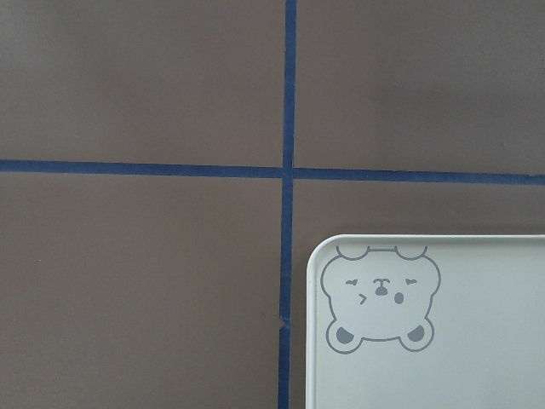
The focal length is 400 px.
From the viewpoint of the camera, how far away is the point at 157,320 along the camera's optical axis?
1.145 ft

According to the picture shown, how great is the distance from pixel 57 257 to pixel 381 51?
34.2 centimetres

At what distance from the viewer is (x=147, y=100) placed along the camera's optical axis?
0.347 metres

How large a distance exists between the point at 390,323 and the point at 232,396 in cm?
15.8

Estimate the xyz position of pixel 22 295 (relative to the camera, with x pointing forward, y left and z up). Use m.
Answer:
(0.339, 0.215, -0.076)

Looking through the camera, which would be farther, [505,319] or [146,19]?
[505,319]

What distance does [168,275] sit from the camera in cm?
35.0

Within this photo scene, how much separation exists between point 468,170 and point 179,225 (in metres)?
0.273

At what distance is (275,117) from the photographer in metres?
0.357

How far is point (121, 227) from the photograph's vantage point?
346 mm

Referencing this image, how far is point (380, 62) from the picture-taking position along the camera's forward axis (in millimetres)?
365

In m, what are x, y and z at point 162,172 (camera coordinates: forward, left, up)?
(0.350, 0.098, 0.030)

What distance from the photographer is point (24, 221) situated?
339 millimetres

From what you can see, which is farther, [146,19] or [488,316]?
[488,316]

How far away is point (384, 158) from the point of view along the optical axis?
0.366m

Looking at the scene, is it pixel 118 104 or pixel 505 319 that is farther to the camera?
pixel 505 319

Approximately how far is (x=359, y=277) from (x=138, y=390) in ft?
0.725

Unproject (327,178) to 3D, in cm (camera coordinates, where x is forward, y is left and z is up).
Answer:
(36.2, -5.0, 2.6)

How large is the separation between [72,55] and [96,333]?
0.242 metres

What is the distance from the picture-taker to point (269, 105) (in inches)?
14.03

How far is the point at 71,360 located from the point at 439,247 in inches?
13.59
